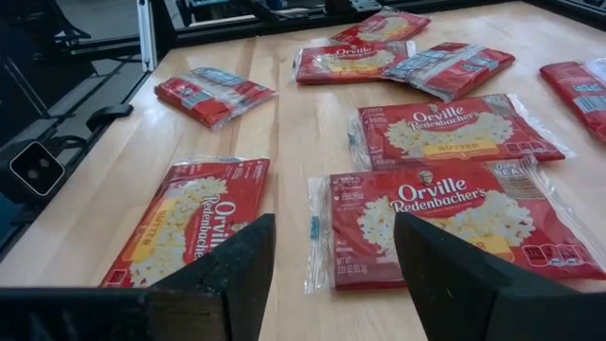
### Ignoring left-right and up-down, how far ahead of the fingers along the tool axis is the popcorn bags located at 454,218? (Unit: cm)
9.4 centimeters.

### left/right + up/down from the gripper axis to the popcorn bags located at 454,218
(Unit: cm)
9.6 centimeters right / 4.9 centimeters down.

